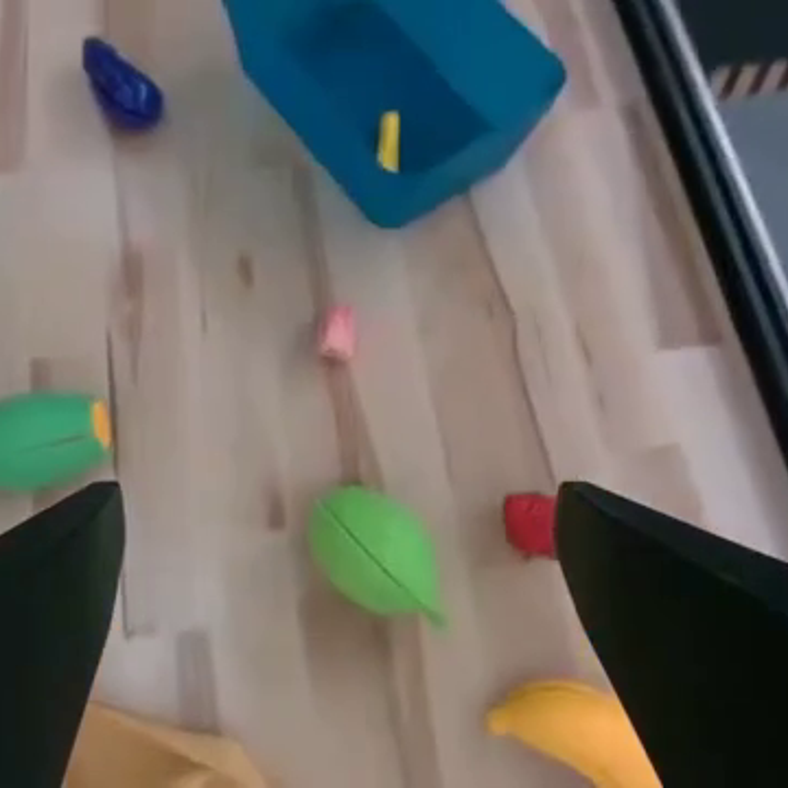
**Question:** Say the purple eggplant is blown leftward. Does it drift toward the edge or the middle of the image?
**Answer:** the edge

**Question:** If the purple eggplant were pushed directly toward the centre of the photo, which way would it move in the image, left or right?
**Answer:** right

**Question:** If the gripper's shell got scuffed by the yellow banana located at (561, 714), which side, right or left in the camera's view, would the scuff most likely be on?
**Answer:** right

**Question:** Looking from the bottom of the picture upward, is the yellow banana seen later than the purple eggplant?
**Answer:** no

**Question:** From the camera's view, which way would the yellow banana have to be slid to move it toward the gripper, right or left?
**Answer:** left

